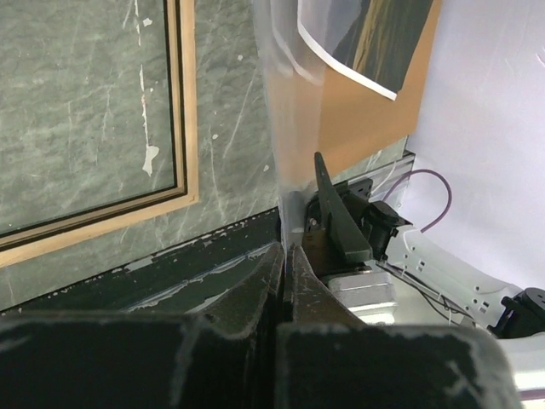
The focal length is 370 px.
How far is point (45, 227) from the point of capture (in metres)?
0.35

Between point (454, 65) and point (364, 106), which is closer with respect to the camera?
point (364, 106)

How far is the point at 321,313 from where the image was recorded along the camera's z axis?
0.08 metres

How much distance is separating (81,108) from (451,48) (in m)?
0.72

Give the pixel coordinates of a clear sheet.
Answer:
(284, 127)

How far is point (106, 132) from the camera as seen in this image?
361mm

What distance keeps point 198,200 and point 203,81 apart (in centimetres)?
14.6

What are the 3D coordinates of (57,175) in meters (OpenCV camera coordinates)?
(-0.194, -0.027, 0.348)

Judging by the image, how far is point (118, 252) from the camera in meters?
0.43

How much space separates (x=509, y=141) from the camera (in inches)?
27.67

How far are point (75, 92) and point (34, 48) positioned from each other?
0.138ft

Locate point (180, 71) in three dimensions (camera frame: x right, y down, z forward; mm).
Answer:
(-90, -132, 373)

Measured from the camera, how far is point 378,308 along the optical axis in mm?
225

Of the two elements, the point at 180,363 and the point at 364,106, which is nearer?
the point at 180,363

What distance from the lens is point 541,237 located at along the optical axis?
0.71 metres

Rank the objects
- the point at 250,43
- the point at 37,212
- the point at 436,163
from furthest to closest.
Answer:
the point at 436,163 → the point at 250,43 → the point at 37,212

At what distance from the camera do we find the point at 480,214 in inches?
31.02

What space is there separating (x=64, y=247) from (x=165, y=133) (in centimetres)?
15.2
